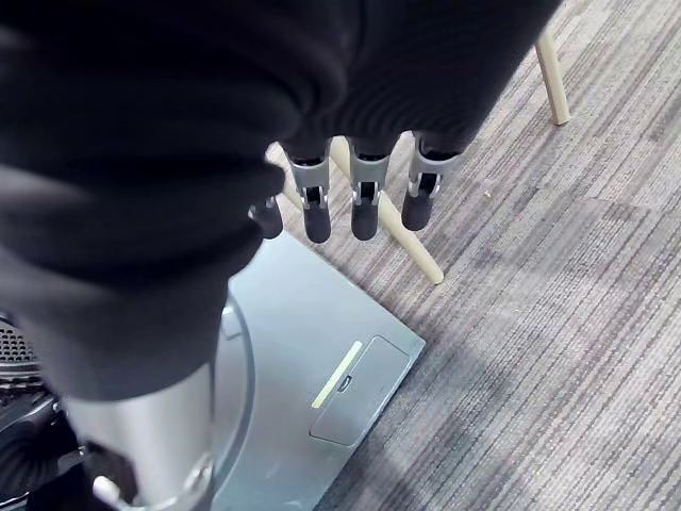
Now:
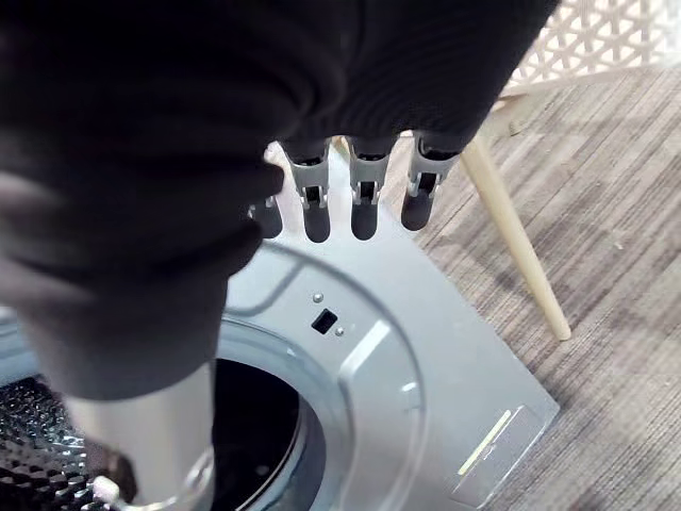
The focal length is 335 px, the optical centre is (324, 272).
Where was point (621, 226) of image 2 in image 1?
[491, 176]
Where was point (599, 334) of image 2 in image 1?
[466, 275]
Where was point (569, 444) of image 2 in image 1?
[436, 377]
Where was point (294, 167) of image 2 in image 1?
on the gripper
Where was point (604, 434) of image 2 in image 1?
[465, 363]
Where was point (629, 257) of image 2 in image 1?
[495, 203]
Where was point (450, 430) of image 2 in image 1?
[291, 360]
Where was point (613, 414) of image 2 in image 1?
[473, 344]
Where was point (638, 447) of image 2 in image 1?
[492, 371]
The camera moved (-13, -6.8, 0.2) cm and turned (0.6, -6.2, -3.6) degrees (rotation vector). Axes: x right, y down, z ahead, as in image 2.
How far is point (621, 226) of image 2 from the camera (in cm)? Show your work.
In image 1: (491, 176)
Lens distortion: small
Without the rotation = (491, 176) rotated by (-0.6, 6.2, 3.6) degrees = (545, 186)
Parallax in x = 545 - 621 = -76 px
Pixels from centre = 545 - 324 = 221 px
Depth = (focal length × move right - pixels from centre × move ahead) / parallax = (335 × (-13) - 221 × 0.2) / (-76) = (-4355 - 44.2) / (-76) = -4399.2 / (-76) = 57.9 cm
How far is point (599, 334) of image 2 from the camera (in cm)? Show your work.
In image 1: (466, 275)
Lens distortion: small
Without the rotation = (466, 275) rotated by (-0.6, 6.2, 3.6) degrees = (510, 289)
Parallax in x = 510 - 599 = -89 px
Pixels from centre = 510 - 324 = 186 px
Depth = (focal length × move right - pixels from centre × move ahead) / parallax = (335 × (-13) - 186 × 0.2) / (-89) = (-4355 - 37.2) / (-89) = -4392.2 / (-89) = 49.4 cm
